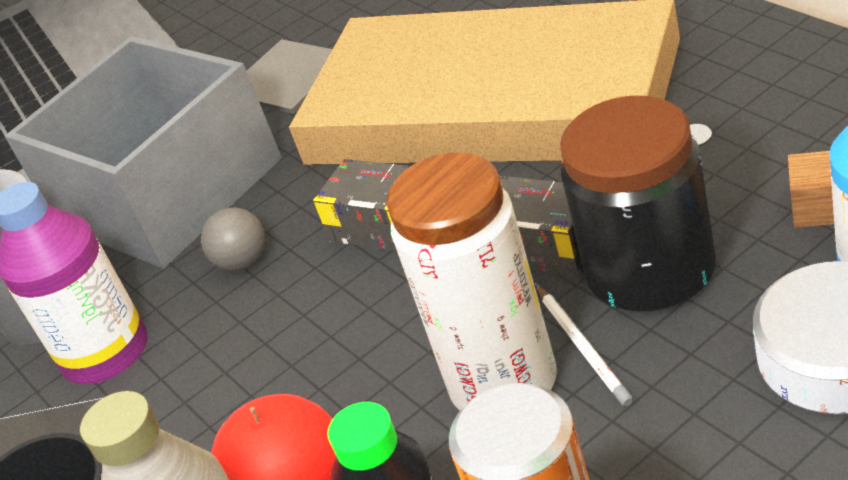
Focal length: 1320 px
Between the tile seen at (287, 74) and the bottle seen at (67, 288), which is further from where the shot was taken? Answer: tile
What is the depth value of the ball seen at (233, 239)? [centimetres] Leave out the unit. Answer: 86.5
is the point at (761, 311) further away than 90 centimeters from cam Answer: no
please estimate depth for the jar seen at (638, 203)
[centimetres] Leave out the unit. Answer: 70.9
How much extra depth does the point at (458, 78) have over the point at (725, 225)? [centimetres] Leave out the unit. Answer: 12.8
